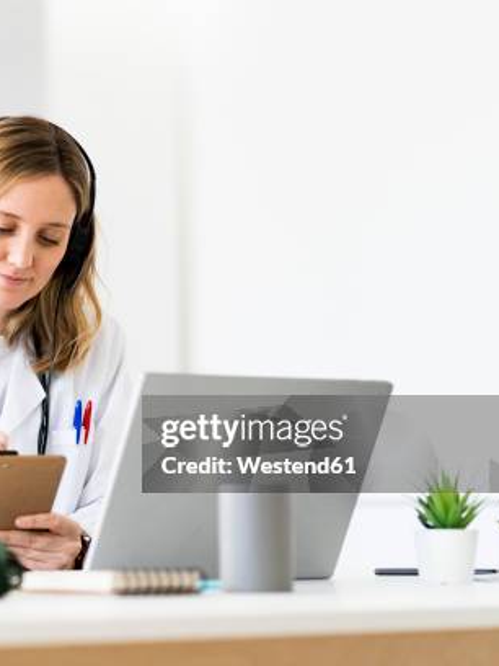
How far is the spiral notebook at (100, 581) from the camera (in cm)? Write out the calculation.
Opposite edges: (21, 582), (202, 582)
Physical span ≈ 21.7 cm
Span in the image = 202 - 21 = 181 px
Focal length ≈ 2370 px
Depth = focal length · physical span / span in the image = 2370 · 21.7 / 181 = 284.1 cm
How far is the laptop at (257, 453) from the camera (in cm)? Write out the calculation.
Opposite edges: (85, 567), (392, 385)
Physical span ≈ 45.5 cm
Span in the image = √((392 - 85)² + (567 - 385)²) = 357 px
Depth = focal length · physical span / span in the image = 2370 · 45.5 / 357 = 302.1 cm
